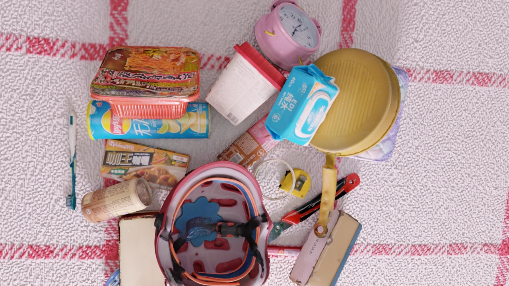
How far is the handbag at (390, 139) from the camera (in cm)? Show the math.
Edge pixels: (404, 69), (364, 160)
Real size across the line of sight ~ 19.8 cm
Size in the image = sqrt((404 - 364)**2 + (160 - 69)**2) = 99 px
Focal length ~ 360 px
Distance from the camera = focal length * real size / size in the image = 360 * 19.8 / 99 = 72.0 cm
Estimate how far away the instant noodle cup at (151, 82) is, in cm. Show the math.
Edge pixels: (90, 83), (199, 83)
Real size across the line of sight ~ 18.5 cm
Size in the image = 199 - 90 = 109 px
Distance from the camera = focal length * real size / size in the image = 360 * 18.5 / 109 = 61.1 cm
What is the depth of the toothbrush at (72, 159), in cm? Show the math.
Edge pixels: (72, 109), (70, 209)
Real size across the line of sight ~ 18.6 cm
Size in the image = sqrt((72 - 70)**2 + (209 - 109)**2) = 100 px
Distance from the camera = focal length * real size / size in the image = 360 * 18.6 / 100 = 67.0 cm
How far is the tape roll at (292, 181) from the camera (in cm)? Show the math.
Edge pixels: (274, 158), (274, 201)
Real size across the line of sight ~ 8.6 cm
Size in the image = 201 - 158 = 43 px
Distance from the camera = focal length * real size / size in the image = 360 * 8.6 / 43 = 72.0 cm
